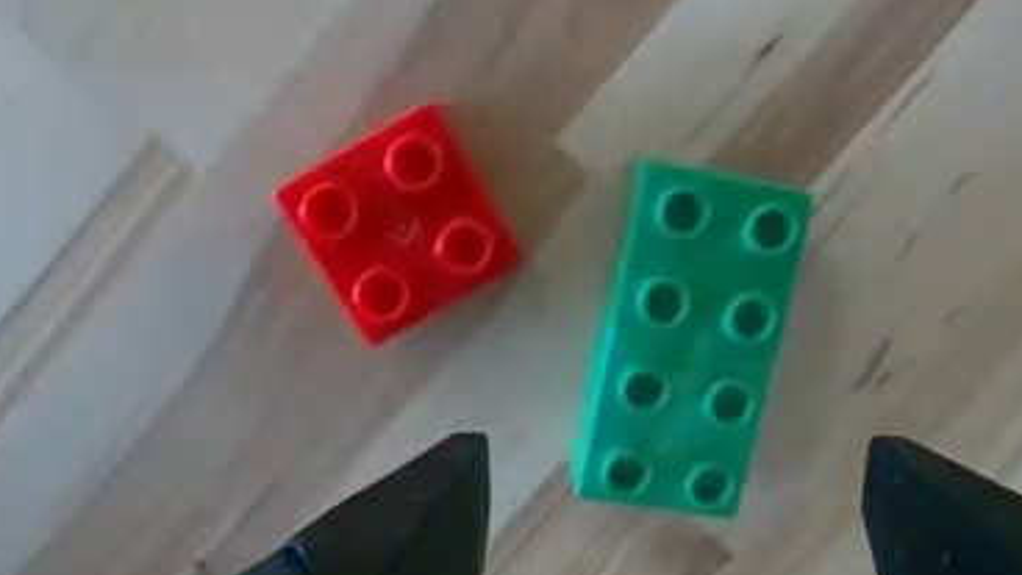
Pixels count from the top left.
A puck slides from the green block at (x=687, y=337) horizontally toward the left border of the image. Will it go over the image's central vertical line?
Yes.
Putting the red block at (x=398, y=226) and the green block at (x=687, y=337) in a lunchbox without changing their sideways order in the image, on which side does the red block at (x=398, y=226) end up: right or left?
Left.
